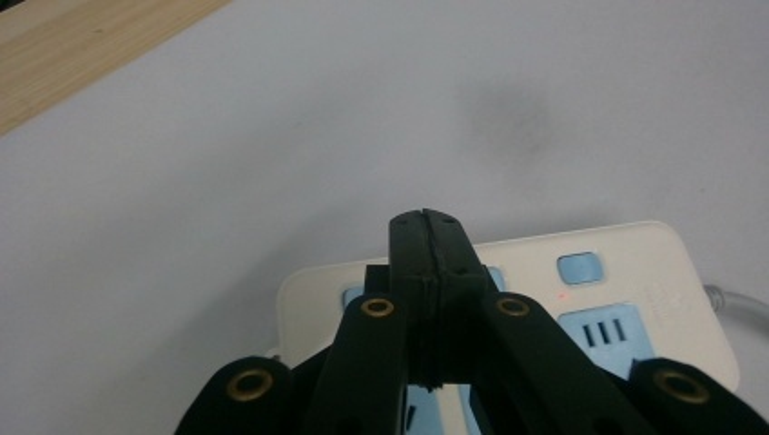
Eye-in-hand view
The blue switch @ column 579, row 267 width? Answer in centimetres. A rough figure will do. Looks like 1 centimetre.
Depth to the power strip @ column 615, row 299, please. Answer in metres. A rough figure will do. Maybe 0.15 metres.
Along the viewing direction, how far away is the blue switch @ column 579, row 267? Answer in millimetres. About 152 millimetres.
